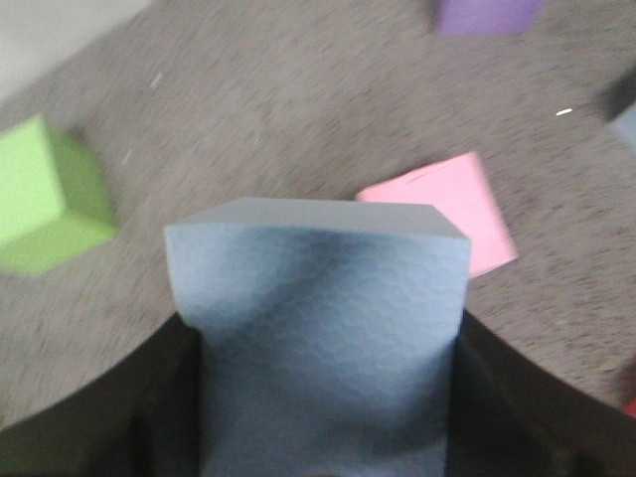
> Depth of the point at x=594, y=43 from the viewer?
about 13.1 inches
> what depth is the point at x=314, y=217 at
about 4.1 inches
> Estimate how far from the lens the point at x=371, y=349 is.
about 3.7 inches
> distance camera the point at x=586, y=50
about 13.1 inches
> From where this photo was taken, how far away is the point at x=393, y=121?
about 13.2 inches
> Taking 30 inches as the threshold, is the point at x=581, y=293 beyond it from the camera?
no
> the camera and the point at x=571, y=310 more than 5 inches apart?
yes
